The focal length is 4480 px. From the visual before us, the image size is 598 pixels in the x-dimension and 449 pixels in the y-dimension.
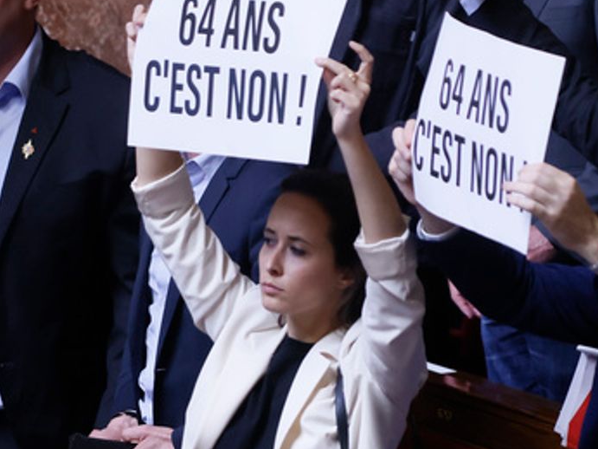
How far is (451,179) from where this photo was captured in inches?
286

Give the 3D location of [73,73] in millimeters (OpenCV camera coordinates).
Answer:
(-517, -346, 10280)

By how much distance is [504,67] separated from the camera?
7.12m

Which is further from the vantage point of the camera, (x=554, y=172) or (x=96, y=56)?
(x=96, y=56)

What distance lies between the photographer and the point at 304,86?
797 centimetres

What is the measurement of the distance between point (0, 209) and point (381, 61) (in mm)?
957

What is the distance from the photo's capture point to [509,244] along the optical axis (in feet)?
23.0

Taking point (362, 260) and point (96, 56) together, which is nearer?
point (362, 260)

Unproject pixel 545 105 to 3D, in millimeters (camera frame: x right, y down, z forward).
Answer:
(384, -185, 6978)

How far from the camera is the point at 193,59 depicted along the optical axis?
822 cm

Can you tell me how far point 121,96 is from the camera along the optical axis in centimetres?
1025

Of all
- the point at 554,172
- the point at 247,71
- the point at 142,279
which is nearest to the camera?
the point at 554,172

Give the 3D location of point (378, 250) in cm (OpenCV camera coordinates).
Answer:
(14, 4, 773)

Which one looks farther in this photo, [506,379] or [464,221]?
[506,379]

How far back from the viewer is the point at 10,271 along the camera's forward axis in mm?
9976

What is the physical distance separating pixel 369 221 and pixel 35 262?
7.65 ft

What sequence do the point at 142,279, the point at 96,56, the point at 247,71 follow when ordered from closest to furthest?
the point at 247,71
the point at 142,279
the point at 96,56

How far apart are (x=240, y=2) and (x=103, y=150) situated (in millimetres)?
2018

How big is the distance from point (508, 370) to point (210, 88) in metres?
2.34

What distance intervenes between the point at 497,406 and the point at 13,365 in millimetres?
1105

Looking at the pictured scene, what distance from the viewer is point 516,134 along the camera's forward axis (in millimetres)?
7036

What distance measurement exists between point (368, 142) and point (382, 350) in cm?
126

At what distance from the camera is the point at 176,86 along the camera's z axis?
8252 mm
